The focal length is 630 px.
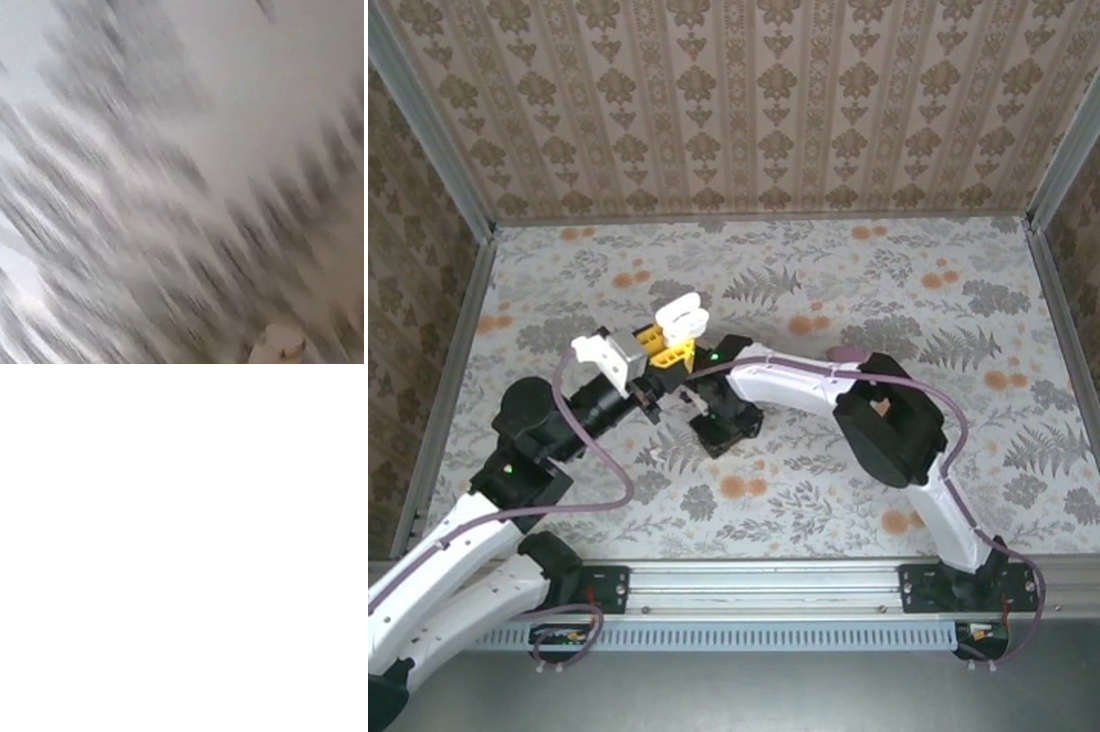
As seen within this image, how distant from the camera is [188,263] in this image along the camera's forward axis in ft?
0.267

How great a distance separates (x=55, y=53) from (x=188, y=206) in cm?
2.3

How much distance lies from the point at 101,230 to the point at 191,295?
1.4 centimetres

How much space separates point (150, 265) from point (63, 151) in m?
0.018

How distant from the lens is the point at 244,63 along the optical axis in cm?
7.1

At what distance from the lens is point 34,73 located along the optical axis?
0.079 metres

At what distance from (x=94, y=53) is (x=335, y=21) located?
0.090 ft

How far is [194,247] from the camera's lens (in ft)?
0.263

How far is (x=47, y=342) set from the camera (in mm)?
92

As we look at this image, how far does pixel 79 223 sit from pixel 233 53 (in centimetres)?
3.0

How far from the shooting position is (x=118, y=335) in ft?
0.289

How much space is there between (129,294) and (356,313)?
30mm

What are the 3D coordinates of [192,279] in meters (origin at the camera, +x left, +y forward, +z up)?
(-0.001, 0.082, -0.013)

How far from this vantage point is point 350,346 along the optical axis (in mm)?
79

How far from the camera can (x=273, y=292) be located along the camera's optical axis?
0.260 ft

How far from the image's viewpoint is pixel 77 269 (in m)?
0.086

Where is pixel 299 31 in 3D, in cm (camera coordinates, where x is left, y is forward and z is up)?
(-1.3, 6.8, 1.6)

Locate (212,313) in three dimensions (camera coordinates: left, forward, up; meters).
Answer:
(-0.004, 0.083, -0.017)
